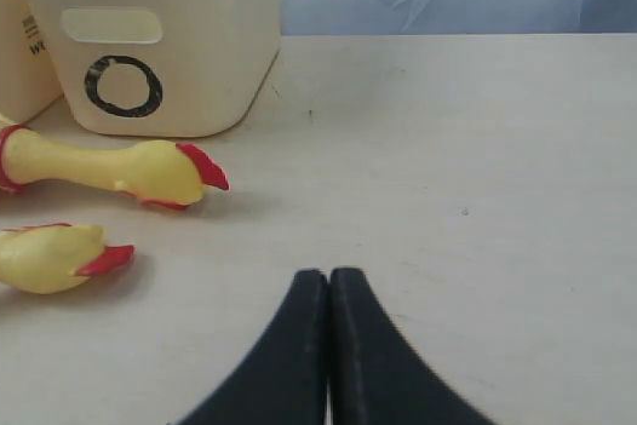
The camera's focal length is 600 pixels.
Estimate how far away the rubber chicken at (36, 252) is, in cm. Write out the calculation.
True size ≈ 4.0 cm
Opposite edges: (33, 226), (42, 293)
Size in pixels = √((42 - 33)² + (293 - 226)²) = 68 px
Depth = focal length · true size / size in pixels = 600 · 4.0 / 68 = 35.3 cm
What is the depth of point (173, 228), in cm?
41.4
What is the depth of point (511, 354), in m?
0.316
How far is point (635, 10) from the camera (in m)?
0.754
